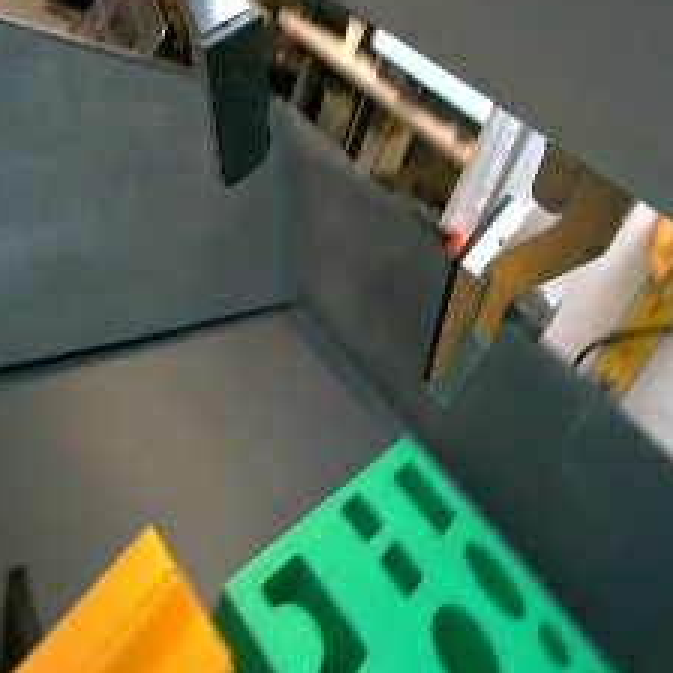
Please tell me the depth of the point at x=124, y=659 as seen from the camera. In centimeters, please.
The camera is 14.7 centimetres from the point at x=124, y=659.
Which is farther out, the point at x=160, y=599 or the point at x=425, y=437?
The point at x=425, y=437 is the farther one.
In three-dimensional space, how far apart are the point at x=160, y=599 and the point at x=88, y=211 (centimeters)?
It comes to 32.8 centimetres.
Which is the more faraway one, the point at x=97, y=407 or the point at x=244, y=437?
The point at x=244, y=437 is the farther one.
